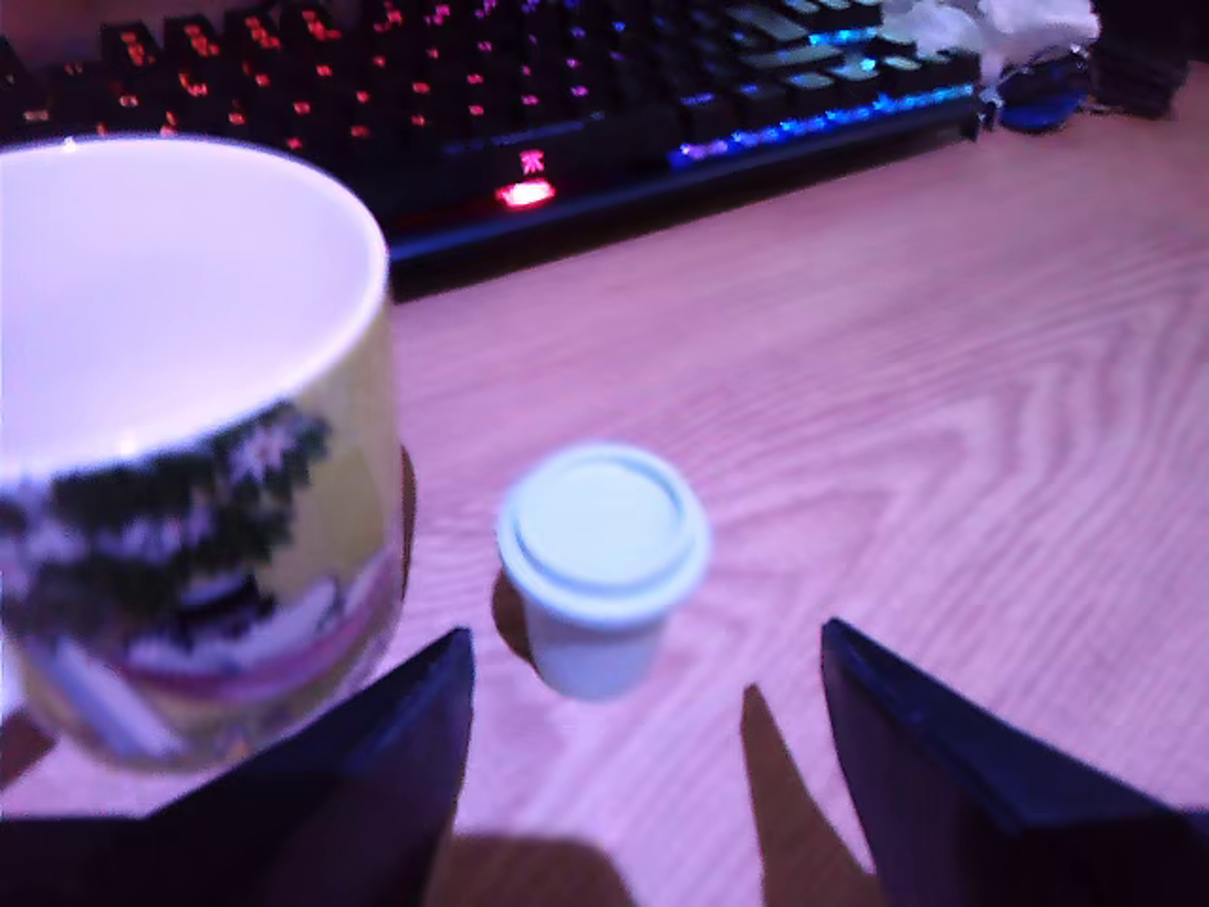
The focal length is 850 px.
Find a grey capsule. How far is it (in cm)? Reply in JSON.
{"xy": [601, 560], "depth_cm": 13.9}
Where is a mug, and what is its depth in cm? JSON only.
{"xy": [191, 456], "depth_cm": 9.9}
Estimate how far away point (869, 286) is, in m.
0.282
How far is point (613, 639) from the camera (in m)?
0.144
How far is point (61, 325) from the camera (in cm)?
15.2
